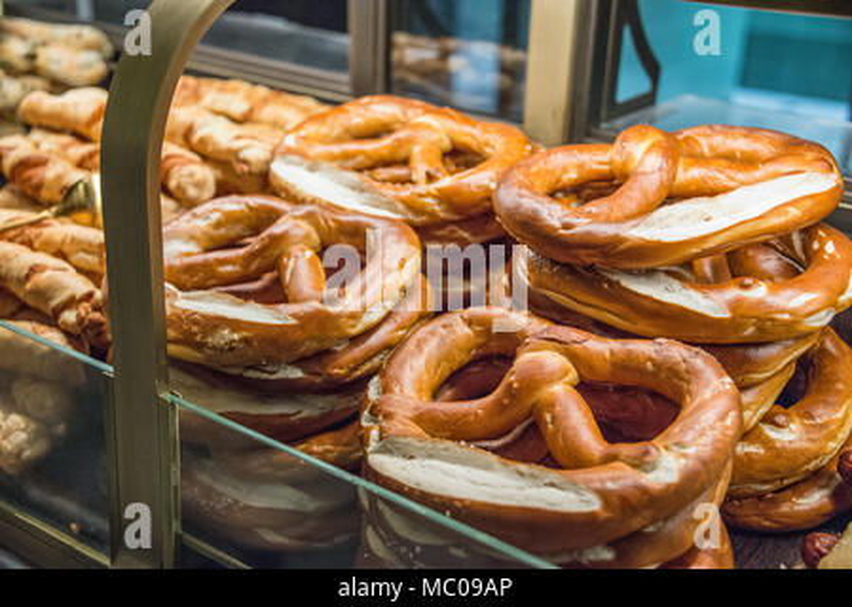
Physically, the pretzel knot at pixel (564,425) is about 21 centimeters in length.
